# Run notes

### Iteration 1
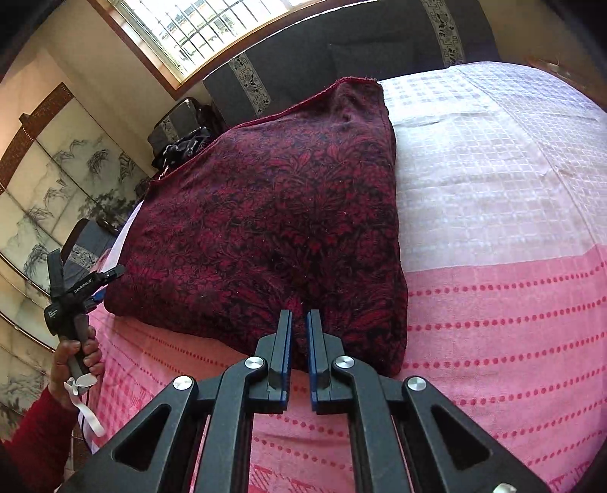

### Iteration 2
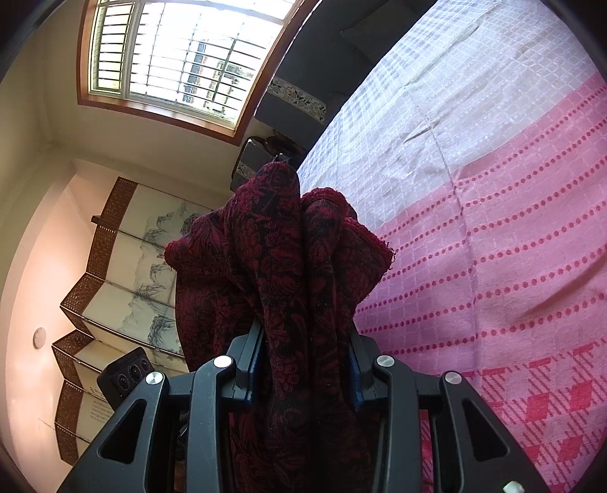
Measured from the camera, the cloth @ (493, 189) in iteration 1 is 129 millimetres away.
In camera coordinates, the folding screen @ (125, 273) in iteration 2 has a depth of 1725 millimetres.
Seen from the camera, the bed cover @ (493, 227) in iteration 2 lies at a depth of 103 millimetres.
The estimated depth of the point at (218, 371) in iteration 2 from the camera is 72 millimetres.
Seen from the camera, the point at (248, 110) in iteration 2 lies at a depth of 1354 millimetres.
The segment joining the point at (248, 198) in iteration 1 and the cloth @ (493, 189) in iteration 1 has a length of 198 millimetres.
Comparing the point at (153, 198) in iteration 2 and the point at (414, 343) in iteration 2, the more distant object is the point at (153, 198) in iteration 2.
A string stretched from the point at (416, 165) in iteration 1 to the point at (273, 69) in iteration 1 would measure 1173 millimetres.
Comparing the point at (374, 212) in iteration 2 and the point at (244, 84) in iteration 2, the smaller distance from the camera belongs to the point at (374, 212) in iteration 2.
